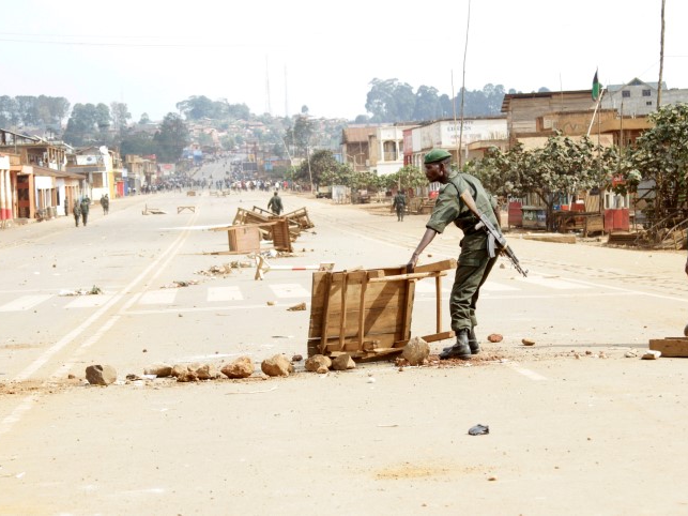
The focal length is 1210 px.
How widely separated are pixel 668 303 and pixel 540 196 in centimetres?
2839

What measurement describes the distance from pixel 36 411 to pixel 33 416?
9.0 inches

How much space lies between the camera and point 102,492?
6.11 meters

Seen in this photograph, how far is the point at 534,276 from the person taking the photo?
71.9ft

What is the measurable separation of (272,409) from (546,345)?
394 centimetres

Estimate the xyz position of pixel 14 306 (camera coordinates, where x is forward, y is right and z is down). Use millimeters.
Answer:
(19126, -5224, 772)

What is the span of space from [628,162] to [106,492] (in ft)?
89.7

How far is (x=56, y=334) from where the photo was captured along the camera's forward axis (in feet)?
47.7

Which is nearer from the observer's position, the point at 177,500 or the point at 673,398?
the point at 177,500

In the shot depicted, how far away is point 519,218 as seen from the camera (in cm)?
4845

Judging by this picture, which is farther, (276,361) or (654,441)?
(276,361)

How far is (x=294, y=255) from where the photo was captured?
3247 cm

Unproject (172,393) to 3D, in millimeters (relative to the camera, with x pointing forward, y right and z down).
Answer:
(9457, -1342, 1061)

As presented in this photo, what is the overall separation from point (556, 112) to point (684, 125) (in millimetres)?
42249

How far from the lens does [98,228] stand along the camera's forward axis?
63540 millimetres

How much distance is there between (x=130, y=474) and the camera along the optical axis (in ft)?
21.4

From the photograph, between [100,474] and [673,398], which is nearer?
[100,474]

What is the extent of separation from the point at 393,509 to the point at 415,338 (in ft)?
16.4

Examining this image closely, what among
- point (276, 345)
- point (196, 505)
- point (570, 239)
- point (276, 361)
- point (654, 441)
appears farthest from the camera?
point (570, 239)

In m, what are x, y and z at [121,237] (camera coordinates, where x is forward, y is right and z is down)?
(50.97, -9.40, -0.88)

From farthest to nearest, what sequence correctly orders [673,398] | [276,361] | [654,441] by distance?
[276,361] > [673,398] > [654,441]

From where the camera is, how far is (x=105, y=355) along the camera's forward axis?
12.3 metres

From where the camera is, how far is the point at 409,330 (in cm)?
1071
